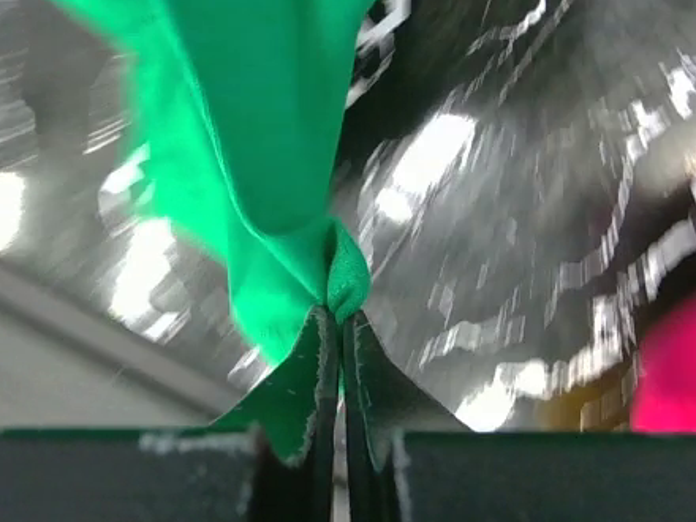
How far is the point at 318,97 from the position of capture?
17.4 centimetres

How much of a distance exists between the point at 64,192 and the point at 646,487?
0.835 ft

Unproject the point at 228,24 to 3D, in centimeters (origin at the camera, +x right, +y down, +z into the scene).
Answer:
(-3.2, -6.3, 16.4)

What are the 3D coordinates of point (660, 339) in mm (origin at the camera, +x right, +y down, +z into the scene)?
(94, 24, 186)

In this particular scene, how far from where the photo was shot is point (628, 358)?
9.01 inches

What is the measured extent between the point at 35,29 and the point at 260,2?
0.10m

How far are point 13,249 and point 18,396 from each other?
0.328 feet

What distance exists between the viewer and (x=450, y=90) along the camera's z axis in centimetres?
19.0

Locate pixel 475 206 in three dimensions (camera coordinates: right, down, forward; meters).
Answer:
(0.043, -0.019, 0.210)

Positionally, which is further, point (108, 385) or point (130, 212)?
point (108, 385)

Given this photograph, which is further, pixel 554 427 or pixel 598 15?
pixel 554 427

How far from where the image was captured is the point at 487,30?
0.18 meters

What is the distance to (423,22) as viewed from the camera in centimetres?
18.1

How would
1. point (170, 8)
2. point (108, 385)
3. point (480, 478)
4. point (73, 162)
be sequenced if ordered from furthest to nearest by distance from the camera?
point (108, 385) → point (73, 162) → point (170, 8) → point (480, 478)

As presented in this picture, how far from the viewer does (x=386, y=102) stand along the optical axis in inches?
7.76

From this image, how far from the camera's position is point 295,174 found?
0.17 meters

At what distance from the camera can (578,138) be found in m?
0.19

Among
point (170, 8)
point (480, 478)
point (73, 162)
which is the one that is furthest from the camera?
point (73, 162)

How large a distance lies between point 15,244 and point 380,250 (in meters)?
0.16

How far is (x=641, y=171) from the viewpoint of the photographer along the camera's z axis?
0.624ft

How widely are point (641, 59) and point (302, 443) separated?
0.509 feet

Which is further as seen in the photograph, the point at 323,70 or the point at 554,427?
the point at 554,427

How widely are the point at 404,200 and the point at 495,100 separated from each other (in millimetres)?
46
